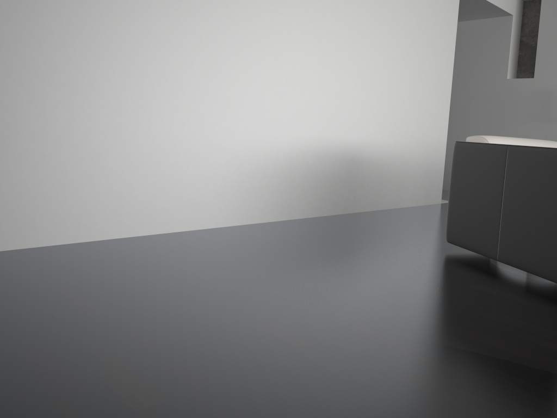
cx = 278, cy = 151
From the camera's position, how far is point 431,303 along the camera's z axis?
6.29 ft

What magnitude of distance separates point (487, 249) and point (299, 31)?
1874mm

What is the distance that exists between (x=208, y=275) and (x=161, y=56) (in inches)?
50.1

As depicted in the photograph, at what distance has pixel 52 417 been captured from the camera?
1.03 meters

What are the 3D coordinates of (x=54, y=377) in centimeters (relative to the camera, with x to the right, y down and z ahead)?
(-55, 56, 118)

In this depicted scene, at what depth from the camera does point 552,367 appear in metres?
1.44

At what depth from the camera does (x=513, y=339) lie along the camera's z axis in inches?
64.0

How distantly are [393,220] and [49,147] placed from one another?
8.37 feet

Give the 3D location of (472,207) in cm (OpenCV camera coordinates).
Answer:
(109, 31, 268)

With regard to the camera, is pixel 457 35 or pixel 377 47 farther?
pixel 457 35

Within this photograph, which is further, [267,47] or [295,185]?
[295,185]

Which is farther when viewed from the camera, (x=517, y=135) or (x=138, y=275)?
(x=517, y=135)

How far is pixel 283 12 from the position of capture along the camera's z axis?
3.27 metres

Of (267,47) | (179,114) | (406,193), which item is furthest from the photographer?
(406,193)

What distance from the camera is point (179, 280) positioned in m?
1.98

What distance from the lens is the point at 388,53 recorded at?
13.7 ft

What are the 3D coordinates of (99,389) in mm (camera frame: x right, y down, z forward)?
(-429, 569, 1146)

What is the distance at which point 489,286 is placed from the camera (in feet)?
7.29

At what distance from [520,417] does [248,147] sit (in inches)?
88.8

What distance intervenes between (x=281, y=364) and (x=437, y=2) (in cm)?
419

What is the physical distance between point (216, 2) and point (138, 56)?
2.07 ft

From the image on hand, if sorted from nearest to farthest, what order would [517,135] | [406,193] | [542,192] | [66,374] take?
[66,374] → [542,192] → [406,193] → [517,135]

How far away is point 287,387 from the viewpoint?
3.98 feet
